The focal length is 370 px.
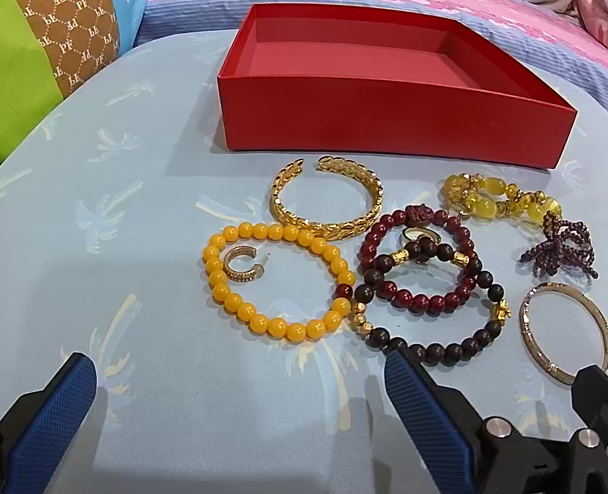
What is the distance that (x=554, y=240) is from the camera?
6.69 inches

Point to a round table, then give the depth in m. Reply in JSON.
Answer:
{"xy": [129, 457], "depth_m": 0.103}

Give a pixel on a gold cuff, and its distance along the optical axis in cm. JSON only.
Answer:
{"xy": [327, 211], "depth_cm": 18.8}

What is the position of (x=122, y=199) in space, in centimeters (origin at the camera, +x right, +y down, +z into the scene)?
(-10.2, -2.7, 18.9)

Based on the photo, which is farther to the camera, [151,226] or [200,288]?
[151,226]

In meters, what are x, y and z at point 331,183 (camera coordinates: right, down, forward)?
(0.016, -0.035, 0.203)

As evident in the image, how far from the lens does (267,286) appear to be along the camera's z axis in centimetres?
15.6

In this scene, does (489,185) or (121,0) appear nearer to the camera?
(489,185)

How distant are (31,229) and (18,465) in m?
0.17

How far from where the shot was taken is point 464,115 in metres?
0.20

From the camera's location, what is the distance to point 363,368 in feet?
0.44

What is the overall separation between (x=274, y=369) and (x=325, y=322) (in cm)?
2.7

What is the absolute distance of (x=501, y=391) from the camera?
126 millimetres

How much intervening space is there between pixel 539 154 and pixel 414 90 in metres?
0.11

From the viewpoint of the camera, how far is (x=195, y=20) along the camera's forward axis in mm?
457

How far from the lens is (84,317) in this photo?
0.14m

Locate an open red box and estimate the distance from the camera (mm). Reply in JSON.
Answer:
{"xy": [393, 121], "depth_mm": 203}

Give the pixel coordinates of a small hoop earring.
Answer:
[246,265]

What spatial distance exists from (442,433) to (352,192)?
143 millimetres

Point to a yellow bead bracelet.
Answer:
(273, 283)

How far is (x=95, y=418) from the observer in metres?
0.11

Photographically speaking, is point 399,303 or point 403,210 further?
point 403,210
